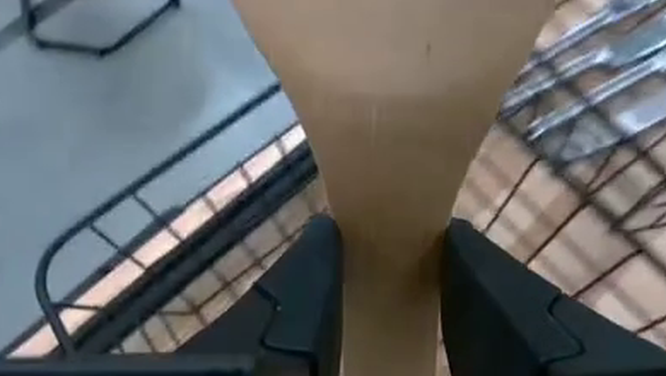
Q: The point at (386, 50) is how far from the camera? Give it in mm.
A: 85 mm
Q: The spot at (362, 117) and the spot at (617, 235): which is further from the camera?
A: The spot at (617, 235)
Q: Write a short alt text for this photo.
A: Close-up of a tan utensil between two black gripper fingers, with black wire racks behind it.
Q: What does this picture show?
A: A dark gripper holds a tan, wood-coloured utensil that widens toward the top, above black wire racks with shiny metal items at the upper right.
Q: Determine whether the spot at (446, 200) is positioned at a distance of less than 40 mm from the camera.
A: No
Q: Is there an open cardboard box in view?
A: No, there is no cardboard box in view.
